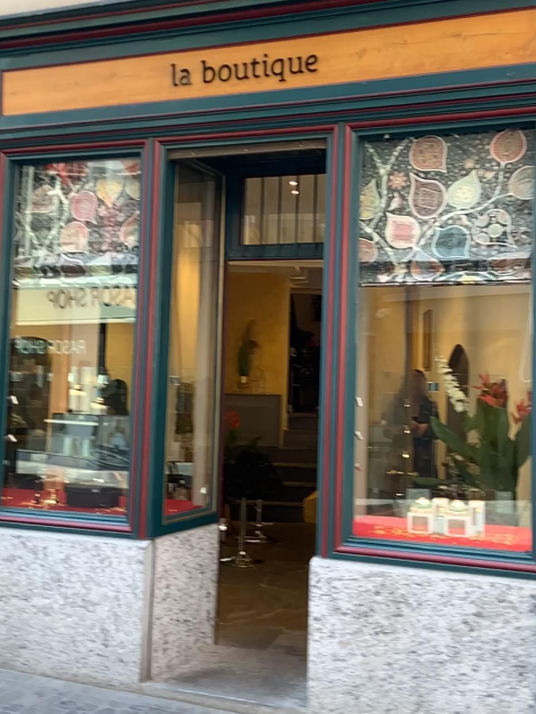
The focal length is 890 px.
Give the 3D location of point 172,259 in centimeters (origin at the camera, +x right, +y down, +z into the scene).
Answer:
(-51, -53, 478)

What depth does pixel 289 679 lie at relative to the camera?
4585mm

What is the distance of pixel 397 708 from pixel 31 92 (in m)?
3.68

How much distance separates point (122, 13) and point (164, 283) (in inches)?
56.3

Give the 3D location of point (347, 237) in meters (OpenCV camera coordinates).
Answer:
(0.38, -0.57, 4.27)

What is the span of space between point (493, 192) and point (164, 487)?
232cm

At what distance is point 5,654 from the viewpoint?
4785 mm

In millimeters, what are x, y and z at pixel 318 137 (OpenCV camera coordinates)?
(251, -1086, 4377)

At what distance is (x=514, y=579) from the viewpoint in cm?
389

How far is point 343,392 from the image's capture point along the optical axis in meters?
4.26

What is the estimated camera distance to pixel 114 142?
15.7ft

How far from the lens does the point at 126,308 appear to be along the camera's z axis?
4931mm

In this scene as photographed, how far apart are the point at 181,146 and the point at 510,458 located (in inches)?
98.2

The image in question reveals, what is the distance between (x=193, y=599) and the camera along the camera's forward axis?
15.7ft

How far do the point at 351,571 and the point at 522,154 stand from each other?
82.1 inches

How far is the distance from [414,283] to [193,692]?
2289 millimetres

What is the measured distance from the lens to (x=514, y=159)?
13.5ft

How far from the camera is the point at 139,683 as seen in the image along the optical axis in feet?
14.9
